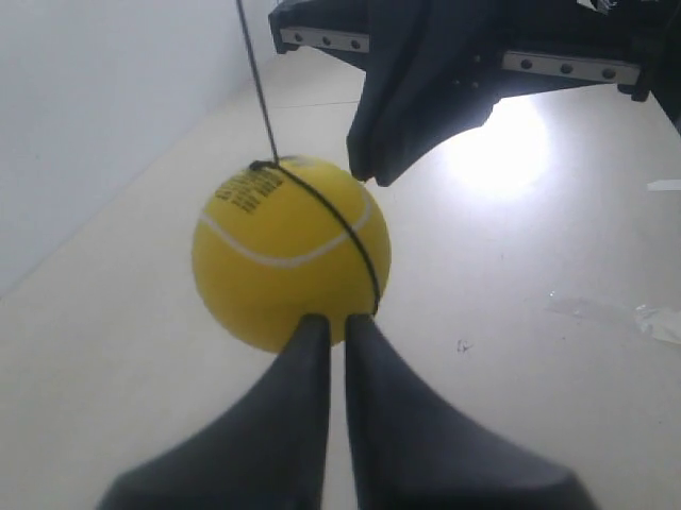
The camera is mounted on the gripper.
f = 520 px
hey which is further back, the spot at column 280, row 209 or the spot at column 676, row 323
The spot at column 676, row 323.
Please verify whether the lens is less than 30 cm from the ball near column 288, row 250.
Yes.
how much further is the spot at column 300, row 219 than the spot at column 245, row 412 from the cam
About 5.6 cm.
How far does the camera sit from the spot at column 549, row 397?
About 34.1 cm.
